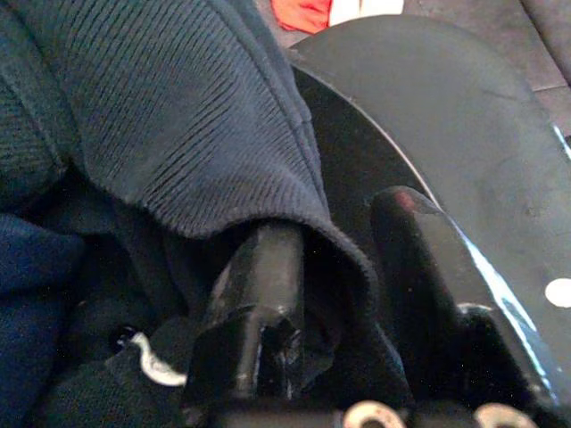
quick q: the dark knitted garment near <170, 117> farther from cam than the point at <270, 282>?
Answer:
yes
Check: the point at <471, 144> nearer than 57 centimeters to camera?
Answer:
yes
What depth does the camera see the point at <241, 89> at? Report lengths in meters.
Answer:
0.093 meters
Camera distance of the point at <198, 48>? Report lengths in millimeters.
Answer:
89 millimeters
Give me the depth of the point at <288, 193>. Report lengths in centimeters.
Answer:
8.0 centimeters
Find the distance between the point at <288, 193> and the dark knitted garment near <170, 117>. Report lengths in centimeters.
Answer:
3.6 centimeters
